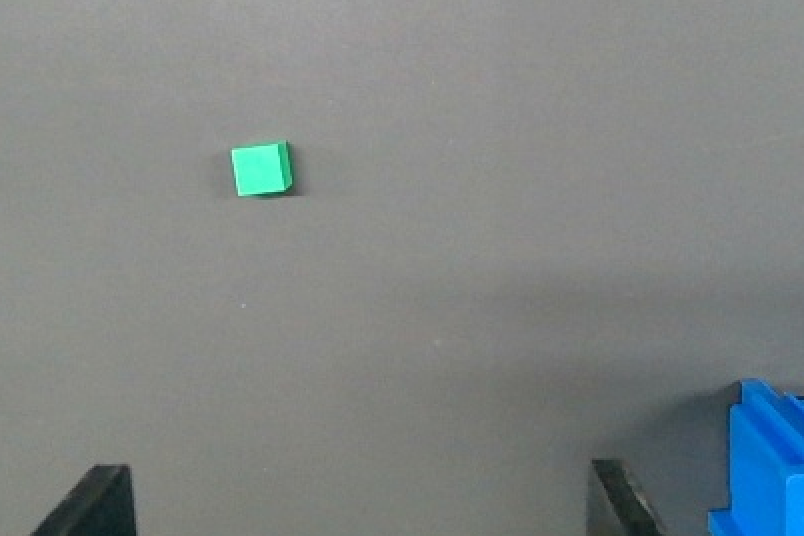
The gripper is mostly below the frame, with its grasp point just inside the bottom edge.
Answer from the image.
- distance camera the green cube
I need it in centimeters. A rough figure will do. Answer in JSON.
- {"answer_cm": 58}
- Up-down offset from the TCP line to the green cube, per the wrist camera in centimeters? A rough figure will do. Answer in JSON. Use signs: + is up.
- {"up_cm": 7}
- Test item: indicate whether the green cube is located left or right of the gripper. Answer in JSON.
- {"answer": "left"}
